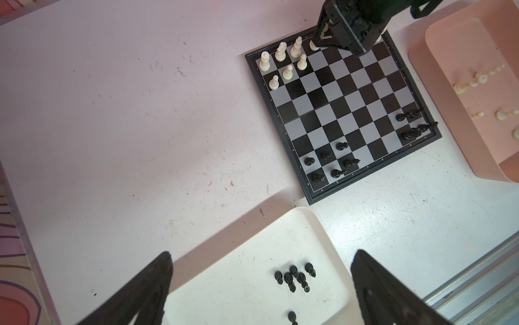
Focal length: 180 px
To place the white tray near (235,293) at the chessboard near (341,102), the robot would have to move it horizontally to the right in the image.
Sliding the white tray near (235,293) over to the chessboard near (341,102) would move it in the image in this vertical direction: up.
